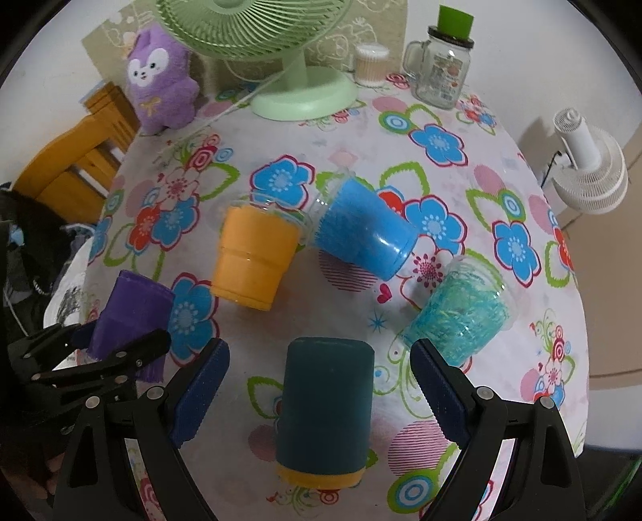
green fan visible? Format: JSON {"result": true}
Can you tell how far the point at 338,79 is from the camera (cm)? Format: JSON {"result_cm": 30.8}
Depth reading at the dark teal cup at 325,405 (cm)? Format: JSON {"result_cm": 14.4}
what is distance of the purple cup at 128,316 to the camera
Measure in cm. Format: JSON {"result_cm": 12.9}
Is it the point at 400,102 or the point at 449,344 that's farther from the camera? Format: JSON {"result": "point at 400,102"}
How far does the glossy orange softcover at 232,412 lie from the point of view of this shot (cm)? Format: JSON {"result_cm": null}
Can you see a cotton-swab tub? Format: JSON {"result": true}
